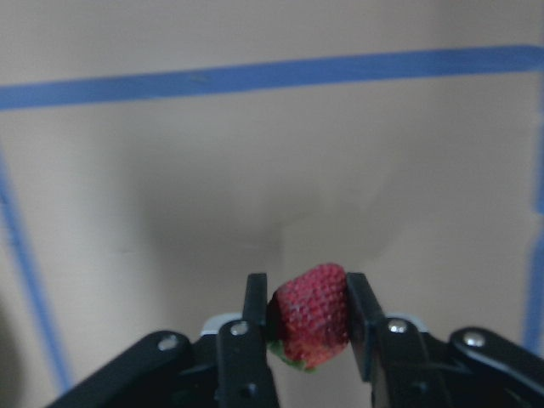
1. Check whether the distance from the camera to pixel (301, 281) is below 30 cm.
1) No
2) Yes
2
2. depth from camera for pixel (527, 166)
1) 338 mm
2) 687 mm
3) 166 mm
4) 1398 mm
3
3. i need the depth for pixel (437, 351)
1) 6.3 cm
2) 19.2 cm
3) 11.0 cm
3
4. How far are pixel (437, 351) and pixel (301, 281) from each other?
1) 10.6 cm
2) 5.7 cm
2
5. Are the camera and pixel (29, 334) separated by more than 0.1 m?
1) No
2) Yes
2
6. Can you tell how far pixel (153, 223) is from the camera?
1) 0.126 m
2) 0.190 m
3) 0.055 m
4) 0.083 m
2
